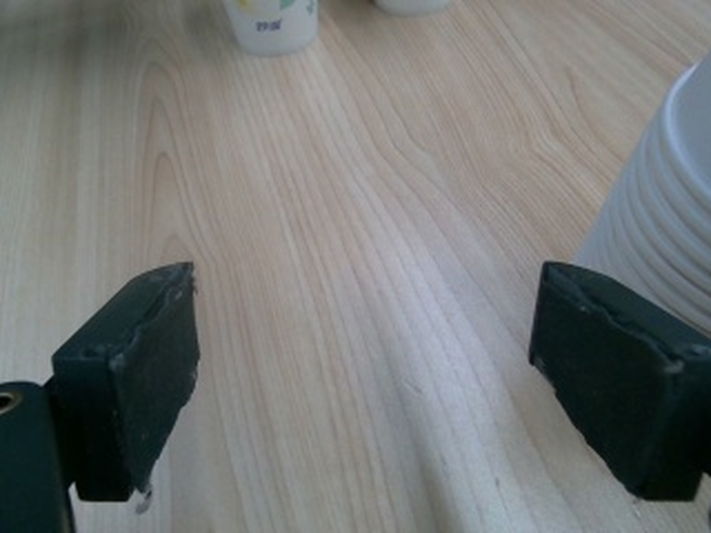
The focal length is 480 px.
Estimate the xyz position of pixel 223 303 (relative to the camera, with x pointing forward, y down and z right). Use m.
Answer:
(0.201, 0.015, -0.056)

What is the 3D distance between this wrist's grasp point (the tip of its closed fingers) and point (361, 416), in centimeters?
7.5

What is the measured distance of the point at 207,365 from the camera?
18.6 cm

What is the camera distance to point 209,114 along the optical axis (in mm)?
269

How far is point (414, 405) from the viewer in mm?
173

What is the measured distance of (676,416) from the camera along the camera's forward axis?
6.8cm

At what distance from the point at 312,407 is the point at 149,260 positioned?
4.04 inches

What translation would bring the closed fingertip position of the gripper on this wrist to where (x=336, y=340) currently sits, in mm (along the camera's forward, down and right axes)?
(76, 23, -9)

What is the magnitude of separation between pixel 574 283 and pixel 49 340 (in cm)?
20.0

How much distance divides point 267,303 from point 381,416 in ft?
0.215

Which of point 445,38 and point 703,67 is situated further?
point 445,38

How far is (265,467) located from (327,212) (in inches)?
4.47

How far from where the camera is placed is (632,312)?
78 millimetres

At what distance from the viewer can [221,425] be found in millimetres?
172

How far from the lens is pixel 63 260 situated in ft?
0.713

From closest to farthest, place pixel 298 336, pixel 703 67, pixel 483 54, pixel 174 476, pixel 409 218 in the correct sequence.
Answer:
1. pixel 703 67
2. pixel 174 476
3. pixel 298 336
4. pixel 409 218
5. pixel 483 54

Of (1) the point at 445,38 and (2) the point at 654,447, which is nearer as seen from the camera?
(2) the point at 654,447

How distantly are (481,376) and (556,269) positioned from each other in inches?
3.70

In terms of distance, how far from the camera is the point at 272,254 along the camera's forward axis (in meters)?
0.213

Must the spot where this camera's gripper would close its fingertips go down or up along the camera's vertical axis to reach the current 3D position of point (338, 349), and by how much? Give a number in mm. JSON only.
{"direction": "down", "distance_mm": 26}

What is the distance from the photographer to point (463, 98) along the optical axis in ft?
0.863

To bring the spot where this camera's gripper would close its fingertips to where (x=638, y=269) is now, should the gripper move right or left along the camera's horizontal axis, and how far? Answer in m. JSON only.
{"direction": "right", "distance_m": 0.068}

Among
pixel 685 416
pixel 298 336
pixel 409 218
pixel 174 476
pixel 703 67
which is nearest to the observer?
pixel 685 416

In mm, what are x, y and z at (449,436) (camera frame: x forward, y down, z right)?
(167, 58, 32)

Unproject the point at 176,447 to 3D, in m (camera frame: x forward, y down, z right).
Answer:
(0.169, 0.065, -0.064)

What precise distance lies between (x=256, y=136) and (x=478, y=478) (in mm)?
193

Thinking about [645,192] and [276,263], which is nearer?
[645,192]
